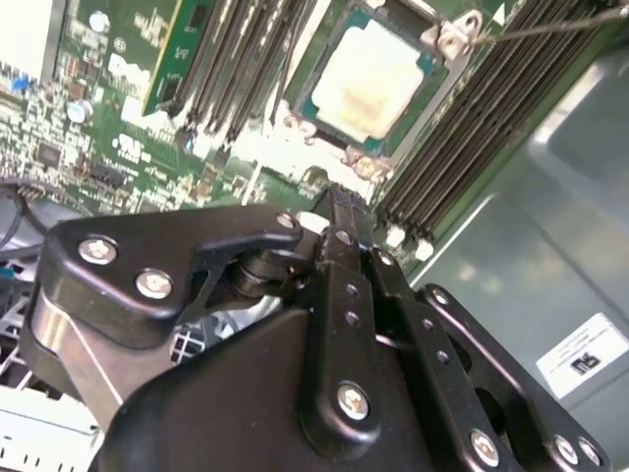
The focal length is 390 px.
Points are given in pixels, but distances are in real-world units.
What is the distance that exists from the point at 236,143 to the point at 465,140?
0.12 metres

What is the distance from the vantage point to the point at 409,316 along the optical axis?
0.10 metres

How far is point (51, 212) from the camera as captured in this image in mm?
242

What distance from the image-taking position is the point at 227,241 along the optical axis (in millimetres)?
93

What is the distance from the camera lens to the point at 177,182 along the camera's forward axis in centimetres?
21.9

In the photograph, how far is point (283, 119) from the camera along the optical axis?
196mm

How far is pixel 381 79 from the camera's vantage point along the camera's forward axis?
18.3 centimetres

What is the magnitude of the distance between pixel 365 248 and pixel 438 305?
35 mm

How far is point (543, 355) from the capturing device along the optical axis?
14.9 centimetres

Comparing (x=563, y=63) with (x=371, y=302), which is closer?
(x=371, y=302)

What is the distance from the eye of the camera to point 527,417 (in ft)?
0.29

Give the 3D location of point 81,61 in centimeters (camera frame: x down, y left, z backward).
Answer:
(-8.2, 11.0, -18.4)

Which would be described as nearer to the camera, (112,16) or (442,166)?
(112,16)

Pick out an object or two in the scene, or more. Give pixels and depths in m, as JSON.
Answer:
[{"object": "cpu", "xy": [373, 85], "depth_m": 0.184}]

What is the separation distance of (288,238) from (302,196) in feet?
0.38

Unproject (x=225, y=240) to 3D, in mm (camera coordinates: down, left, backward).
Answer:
(1, 21, -93)

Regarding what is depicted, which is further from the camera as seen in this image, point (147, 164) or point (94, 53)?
point (147, 164)

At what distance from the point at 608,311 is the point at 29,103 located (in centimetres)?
27.0
